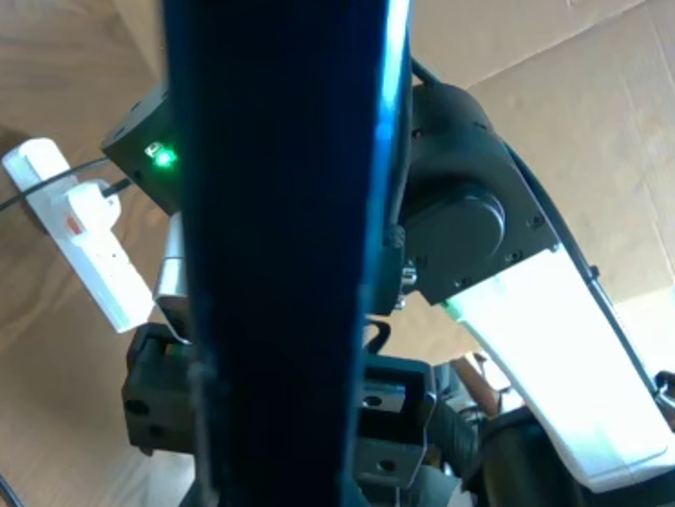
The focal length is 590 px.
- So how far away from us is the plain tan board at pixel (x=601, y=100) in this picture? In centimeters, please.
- around 82.1 cm
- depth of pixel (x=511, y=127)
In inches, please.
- around 33.5 in
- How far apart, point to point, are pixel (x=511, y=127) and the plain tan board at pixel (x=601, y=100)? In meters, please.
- around 0.117 m
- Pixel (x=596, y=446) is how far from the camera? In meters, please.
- around 0.316 m
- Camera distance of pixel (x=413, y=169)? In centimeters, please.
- around 22.2 cm
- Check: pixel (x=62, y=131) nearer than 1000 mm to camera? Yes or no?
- yes
